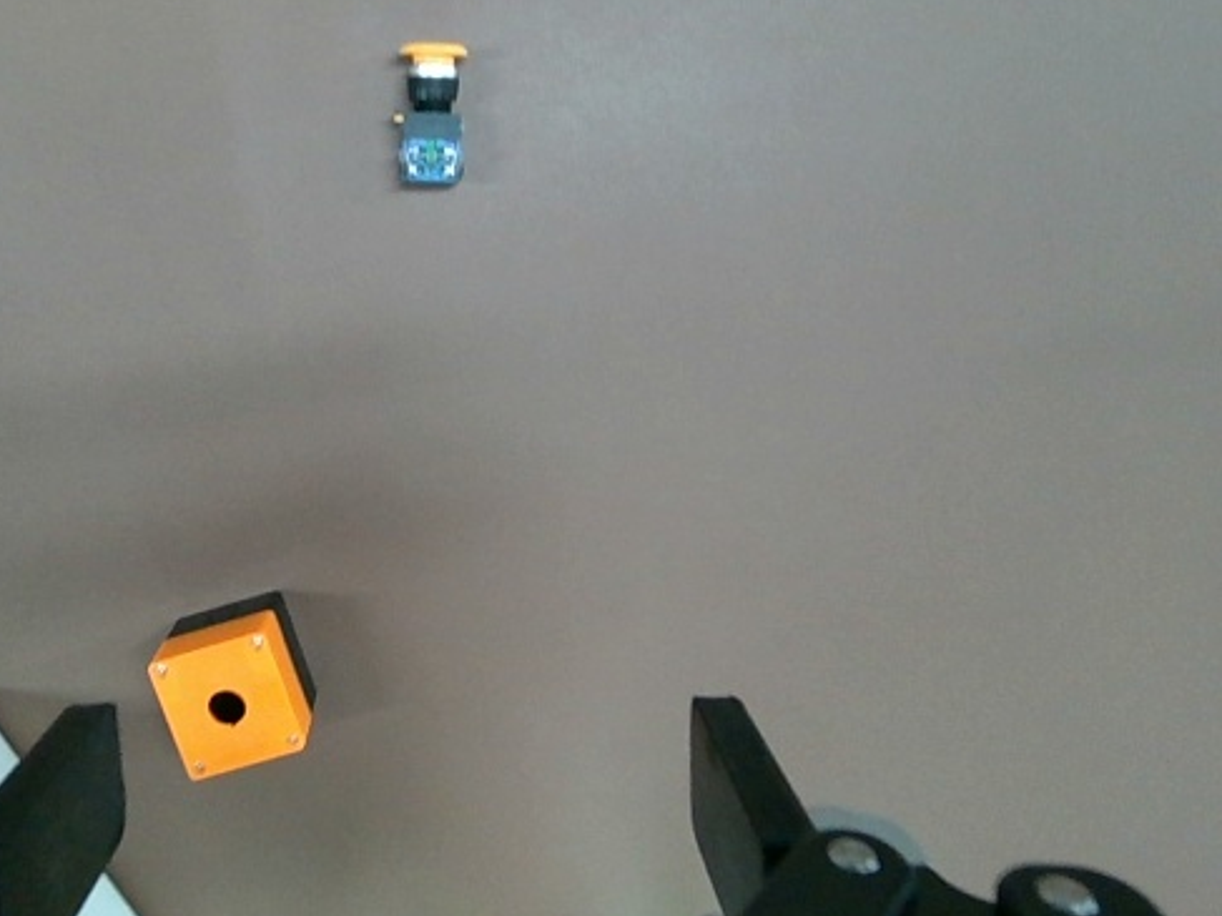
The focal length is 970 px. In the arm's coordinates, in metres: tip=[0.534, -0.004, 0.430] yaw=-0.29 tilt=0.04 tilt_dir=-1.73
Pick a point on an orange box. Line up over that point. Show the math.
Orange box: pixel (234, 691)
Where the gripper would land: (441, 353)
Error right in the image ≈ -0.124 m
Error up in the image ≈ -0.189 m
Image right, in the arm's axes = (cos(yaw), sin(yaw)) = (cos(-0.29), sin(-0.29)) = (0.958, -0.286)
Image up, in the arm's axes = (-sin(yaw), cos(yaw)) = (0.286, 0.958)
Move = error right × image right + error up × image up = -0.124 × (0.958, -0.286) + (-0.189) × (0.286, 0.958) = (-0.173, -0.146) m
New position = tip + move = (0.534, -0.004) + (-0.173, -0.146) = (0.361, -0.150) m
Length of the move = √((-0.173)² + (-0.146)²) = 0.226 m
Already lined up (within 0.02 m)? 0.226 ≥ 0.02, so no
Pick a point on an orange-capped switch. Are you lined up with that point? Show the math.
Orange-capped switch: pixel (435, 121)
Where the gripper would land: (441, 353)
Error right in the image ≈ -0.002 m
Error up in the image ≈ 0.135 m
Image right, in the arm's axes = (cos(yaw), sin(yaw)) = (cos(-0.29), sin(-0.29)) = (0.958, -0.286)
Image up, in the arm's axes = (-sin(yaw), cos(yaw)) = (0.286, 0.958)
Move = error right × image right + error up × image up = -0.002 × (0.958, -0.286) + 0.135 × (0.286, 0.958) = (0.037, 0.130) m
New position = tip + move = (0.534, -0.004) + (0.037, 0.130) = (0.571, 0.126) m
Length of the move = √(0.037² + 0.130²) = 0.135 m
Lined up (within 0.02 m)? 0.135 ≥ 0.02, so no
